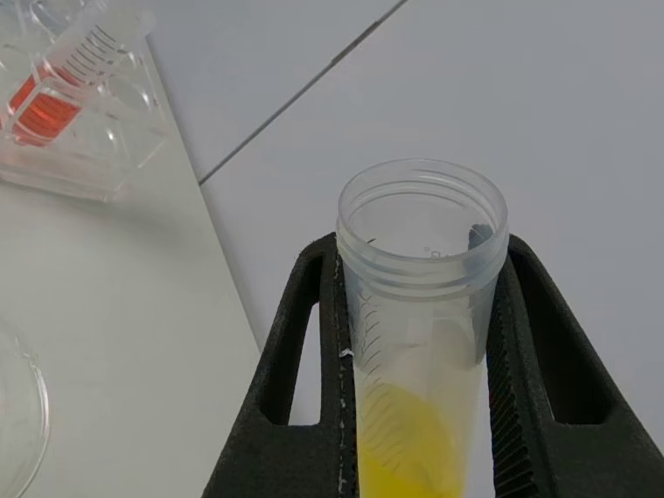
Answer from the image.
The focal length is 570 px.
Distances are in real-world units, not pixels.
The straight-line distance between the point at (648, 275) and the point at (38, 177) is 0.350 metres.
A string stretched from the point at (27, 45) to the point at (122, 329) would measure 0.214 metres.
Depth comparison of the point at (27, 45) and the point at (38, 177): the farther is the point at (27, 45).
Comparing the point at (122, 329) and the point at (398, 357), the smaller distance from the camera belongs to the point at (398, 357).
Measured in 3D, the distance from the point at (332, 418) to the point at (398, 357) is 0.033 metres.
Along the camera's viewing axis, the point at (332, 418) is 0.084 metres out.
Measured from the camera, the closer of the point at (648, 275) and the point at (459, 124) is the point at (648, 275).
